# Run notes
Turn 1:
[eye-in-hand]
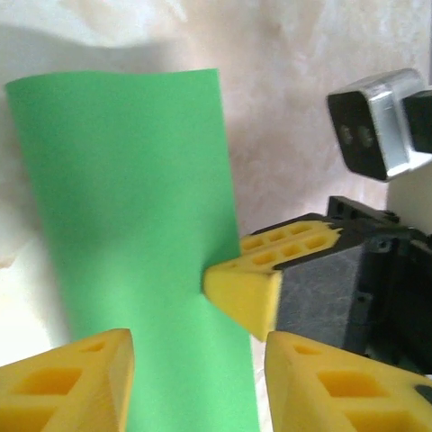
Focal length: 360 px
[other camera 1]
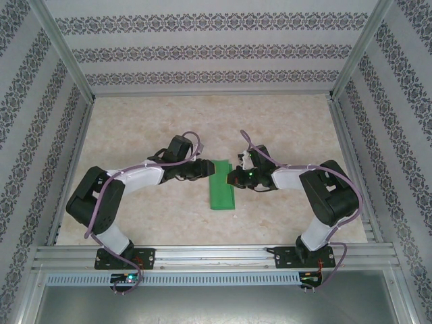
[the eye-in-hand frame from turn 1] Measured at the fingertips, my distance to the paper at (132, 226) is 0.06 m.
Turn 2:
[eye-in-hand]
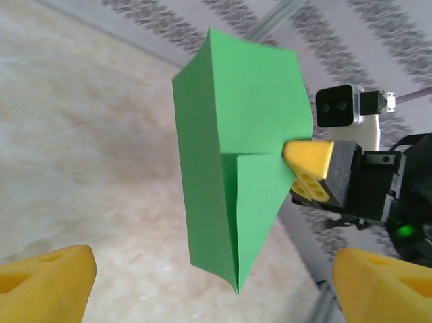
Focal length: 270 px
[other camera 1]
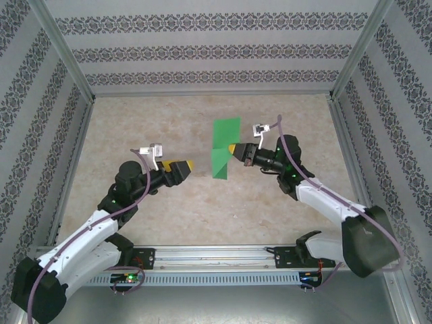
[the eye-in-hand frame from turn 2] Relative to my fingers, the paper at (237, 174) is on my right.
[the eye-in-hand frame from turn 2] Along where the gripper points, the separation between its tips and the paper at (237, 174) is 0.09 m.
